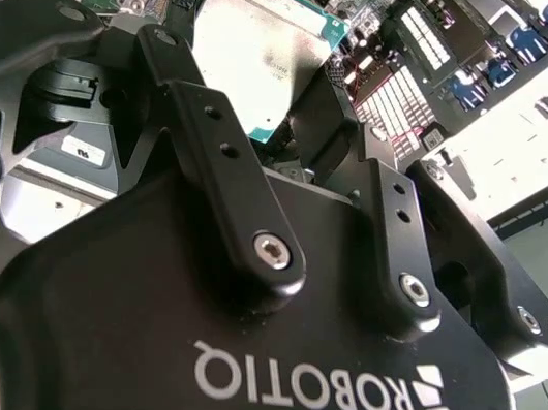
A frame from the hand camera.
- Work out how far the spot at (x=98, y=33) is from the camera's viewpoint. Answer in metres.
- ~0.105 m.
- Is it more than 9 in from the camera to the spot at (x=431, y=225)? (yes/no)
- No.
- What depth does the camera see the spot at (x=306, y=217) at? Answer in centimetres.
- ~9.4 cm.
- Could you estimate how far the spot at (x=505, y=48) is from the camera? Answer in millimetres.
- ~258 mm.
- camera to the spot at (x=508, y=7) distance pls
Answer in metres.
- ~0.258 m.
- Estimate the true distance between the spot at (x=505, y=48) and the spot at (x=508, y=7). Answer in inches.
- ~1.0 in.
